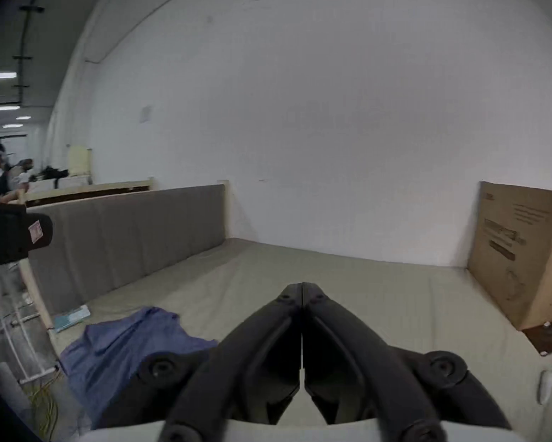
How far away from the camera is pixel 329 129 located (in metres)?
0.959

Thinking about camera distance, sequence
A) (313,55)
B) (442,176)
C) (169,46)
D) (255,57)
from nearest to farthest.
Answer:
(442,176), (313,55), (255,57), (169,46)

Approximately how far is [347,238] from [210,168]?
98.0 centimetres

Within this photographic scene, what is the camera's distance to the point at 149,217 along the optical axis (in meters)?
0.770

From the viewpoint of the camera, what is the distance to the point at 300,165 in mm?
1064

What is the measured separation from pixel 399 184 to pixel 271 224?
75.7 centimetres

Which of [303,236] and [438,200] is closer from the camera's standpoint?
[438,200]

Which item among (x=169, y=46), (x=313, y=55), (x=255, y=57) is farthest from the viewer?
(x=169, y=46)

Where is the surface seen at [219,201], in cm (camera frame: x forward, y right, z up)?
(121.4, -34.6, 11.4)

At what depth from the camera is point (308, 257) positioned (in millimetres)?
1053

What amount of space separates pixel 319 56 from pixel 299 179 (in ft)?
2.440

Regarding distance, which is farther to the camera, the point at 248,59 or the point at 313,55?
the point at 248,59

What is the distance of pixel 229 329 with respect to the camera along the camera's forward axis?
0.530 meters

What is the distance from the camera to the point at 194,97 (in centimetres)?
125.1

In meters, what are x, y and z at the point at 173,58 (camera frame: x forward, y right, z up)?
(1.267, -0.984, 1.401)

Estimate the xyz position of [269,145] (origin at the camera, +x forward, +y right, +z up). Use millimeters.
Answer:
(1108, -43, 434)

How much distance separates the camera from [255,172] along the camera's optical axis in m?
1.181

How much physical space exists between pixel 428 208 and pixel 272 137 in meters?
0.948

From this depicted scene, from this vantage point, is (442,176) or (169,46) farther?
(169,46)

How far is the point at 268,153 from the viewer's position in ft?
3.685

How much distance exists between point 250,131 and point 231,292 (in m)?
0.900

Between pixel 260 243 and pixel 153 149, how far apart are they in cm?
127.2

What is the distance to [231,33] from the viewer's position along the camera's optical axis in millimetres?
1025
